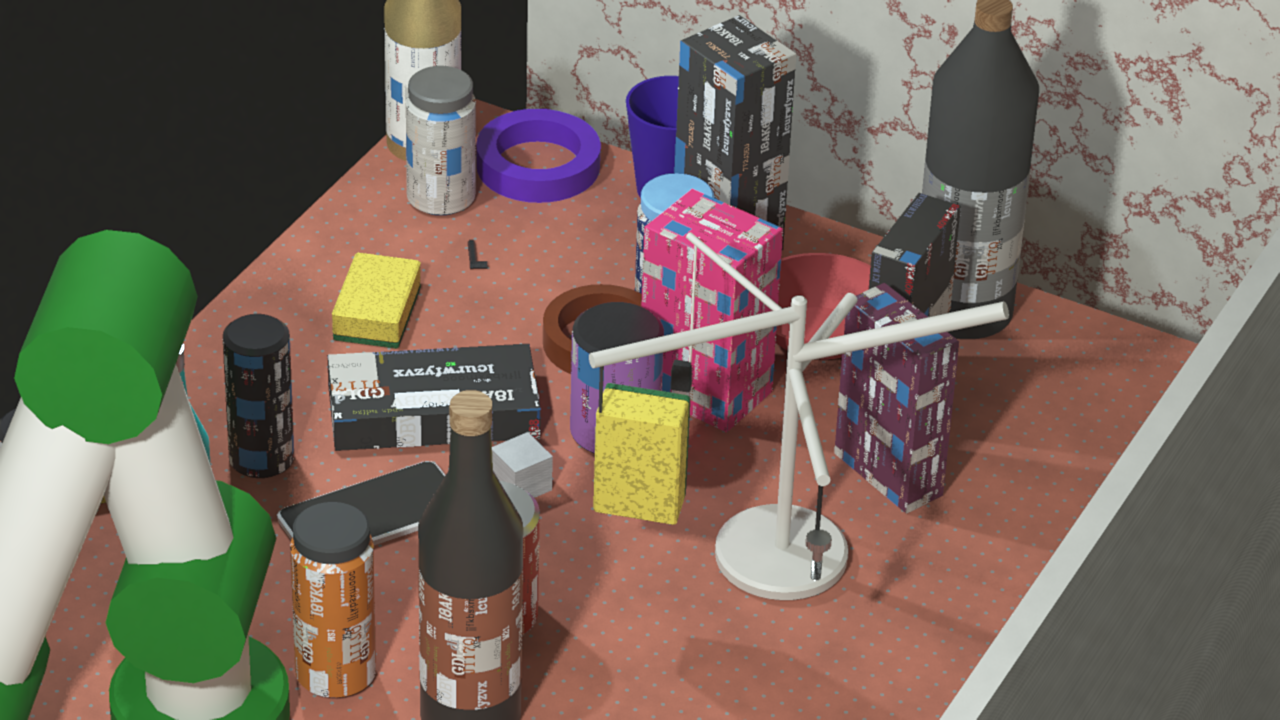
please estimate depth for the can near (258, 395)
Roughly 2.94 meters.
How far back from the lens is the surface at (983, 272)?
Roughly 3.12 meters from the viewpoint.
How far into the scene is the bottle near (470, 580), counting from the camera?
I'd estimate 2.66 meters.
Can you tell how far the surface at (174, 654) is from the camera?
I'd estimate 2.67 meters.
